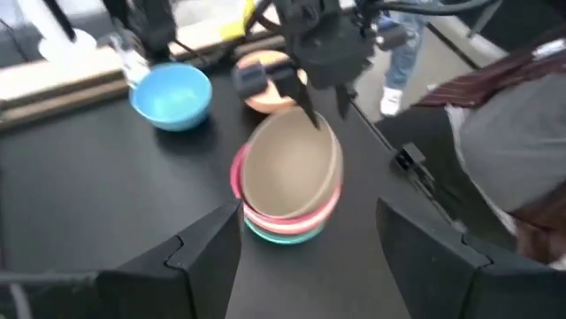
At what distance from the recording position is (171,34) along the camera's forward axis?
1.901ft

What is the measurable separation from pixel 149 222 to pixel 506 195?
890 mm

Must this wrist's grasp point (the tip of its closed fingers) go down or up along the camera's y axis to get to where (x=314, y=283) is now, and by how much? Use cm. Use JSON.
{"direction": "down", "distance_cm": 17.9}

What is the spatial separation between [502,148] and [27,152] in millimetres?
1102

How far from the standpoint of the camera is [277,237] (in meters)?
0.414

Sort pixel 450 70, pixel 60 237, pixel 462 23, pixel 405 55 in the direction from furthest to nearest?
1. pixel 462 23
2. pixel 450 70
3. pixel 405 55
4. pixel 60 237

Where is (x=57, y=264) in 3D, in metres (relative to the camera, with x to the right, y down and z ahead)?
(-0.362, 0.162, 0.451)

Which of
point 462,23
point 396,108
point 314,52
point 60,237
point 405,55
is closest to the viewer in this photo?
point 314,52

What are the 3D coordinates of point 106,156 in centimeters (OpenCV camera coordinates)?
(-34.8, -1.2, 55.3)

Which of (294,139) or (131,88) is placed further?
(131,88)

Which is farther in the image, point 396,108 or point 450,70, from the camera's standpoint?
point 450,70

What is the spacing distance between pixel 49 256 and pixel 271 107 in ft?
1.487

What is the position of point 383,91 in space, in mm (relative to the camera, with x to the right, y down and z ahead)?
(649, -469, 1891)

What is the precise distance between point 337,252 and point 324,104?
339 millimetres

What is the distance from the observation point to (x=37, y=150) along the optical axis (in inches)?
21.56

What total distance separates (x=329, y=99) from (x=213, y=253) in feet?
2.102

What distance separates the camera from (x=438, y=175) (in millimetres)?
855

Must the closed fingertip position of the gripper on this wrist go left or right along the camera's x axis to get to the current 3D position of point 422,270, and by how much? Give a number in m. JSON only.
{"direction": "right", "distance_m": 0.027}

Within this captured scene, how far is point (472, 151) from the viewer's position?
846mm

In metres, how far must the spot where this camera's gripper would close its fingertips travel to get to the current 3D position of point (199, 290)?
0.054

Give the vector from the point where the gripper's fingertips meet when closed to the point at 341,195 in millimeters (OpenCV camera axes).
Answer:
(99, 44, 446)

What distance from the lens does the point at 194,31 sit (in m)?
0.738

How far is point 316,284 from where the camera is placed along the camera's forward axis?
0.470 metres

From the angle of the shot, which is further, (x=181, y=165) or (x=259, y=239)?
(x=181, y=165)

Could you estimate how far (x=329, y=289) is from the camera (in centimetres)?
46.8

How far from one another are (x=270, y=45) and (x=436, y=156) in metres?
0.599

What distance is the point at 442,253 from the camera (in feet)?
0.224
